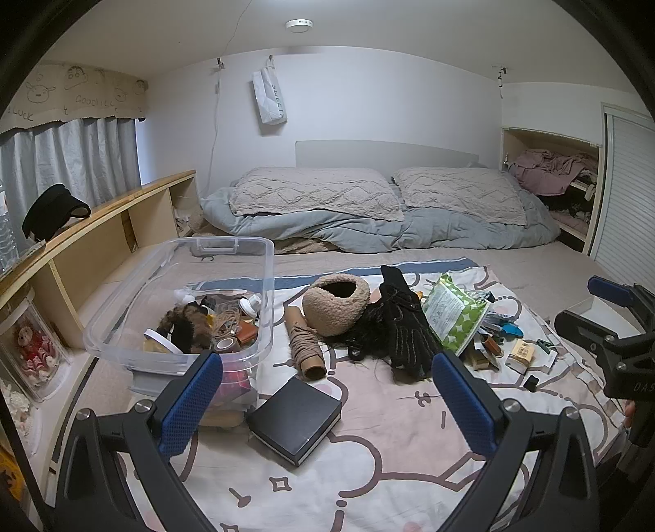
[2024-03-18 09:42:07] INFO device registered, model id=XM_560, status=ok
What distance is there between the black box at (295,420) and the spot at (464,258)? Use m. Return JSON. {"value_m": 0.823}
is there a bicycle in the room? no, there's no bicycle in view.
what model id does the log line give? XM_560
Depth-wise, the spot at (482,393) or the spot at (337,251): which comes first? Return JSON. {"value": "spot at (482,393)"}
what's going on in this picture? a gripper with blue pads is in front of a bed in a bedroom, with a clear plastic bin and a jumble of small items on a patterned blanket.
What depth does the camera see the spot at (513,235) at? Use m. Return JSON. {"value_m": 0.930}
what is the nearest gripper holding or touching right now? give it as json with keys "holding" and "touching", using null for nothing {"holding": null, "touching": null}
